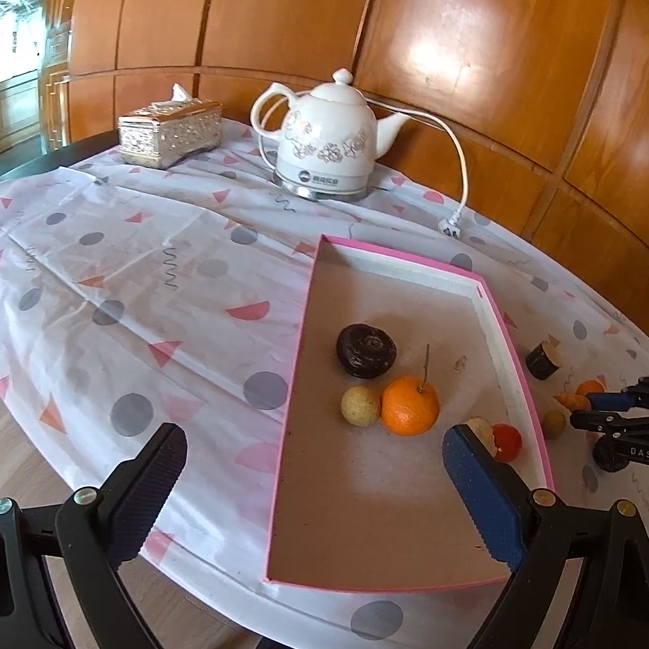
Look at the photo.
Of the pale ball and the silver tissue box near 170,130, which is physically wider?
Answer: silver tissue box
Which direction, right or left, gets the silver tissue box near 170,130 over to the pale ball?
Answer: right
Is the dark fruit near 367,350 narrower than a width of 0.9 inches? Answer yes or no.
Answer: No.
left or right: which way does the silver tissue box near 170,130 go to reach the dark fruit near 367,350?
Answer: right
